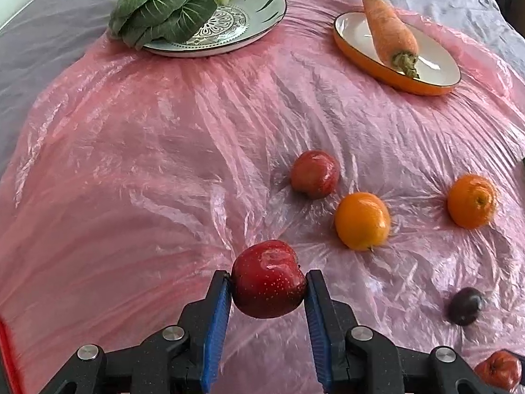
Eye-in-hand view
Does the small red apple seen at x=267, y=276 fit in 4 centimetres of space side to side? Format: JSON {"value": true}
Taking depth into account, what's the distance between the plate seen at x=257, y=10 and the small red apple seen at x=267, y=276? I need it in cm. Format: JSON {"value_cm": 34.3}
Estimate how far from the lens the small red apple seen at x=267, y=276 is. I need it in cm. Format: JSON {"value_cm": 10.9}
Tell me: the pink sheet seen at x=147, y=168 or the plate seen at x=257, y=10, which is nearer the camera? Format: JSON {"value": "pink sheet"}
